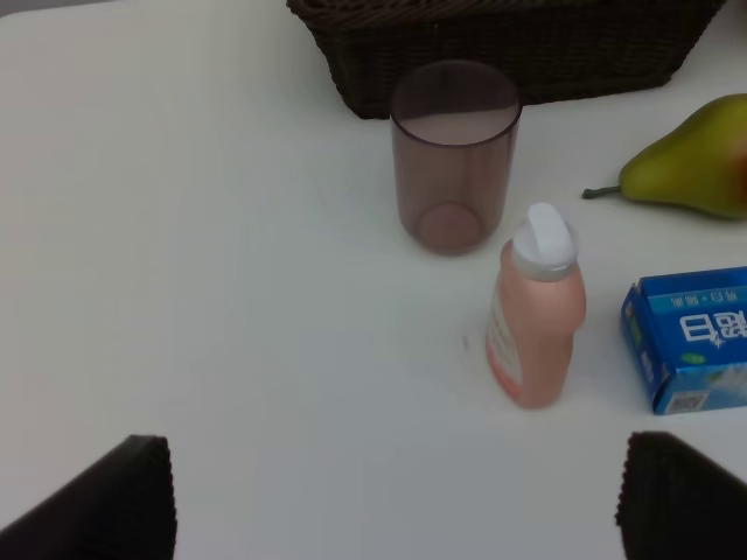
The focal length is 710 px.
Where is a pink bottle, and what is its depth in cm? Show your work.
Pixel: (535, 316)
Opposite edges: (493, 297), (585, 315)
Apparent size = sqrt((585 - 493)**2 + (315 - 297)**2) = 94 px
True size ~ 3.6 cm
Depth = focal length * true size / apparent size = 710 * 3.6 / 94 = 27.2 cm
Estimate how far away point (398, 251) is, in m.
0.36
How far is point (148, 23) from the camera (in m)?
0.48
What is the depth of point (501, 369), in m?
0.30
